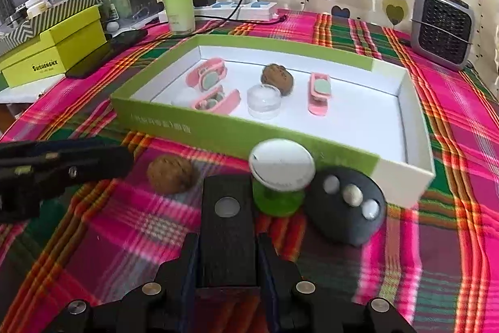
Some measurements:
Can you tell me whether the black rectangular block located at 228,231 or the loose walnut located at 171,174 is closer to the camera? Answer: black rectangular block
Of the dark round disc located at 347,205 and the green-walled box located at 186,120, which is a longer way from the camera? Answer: green-walled box
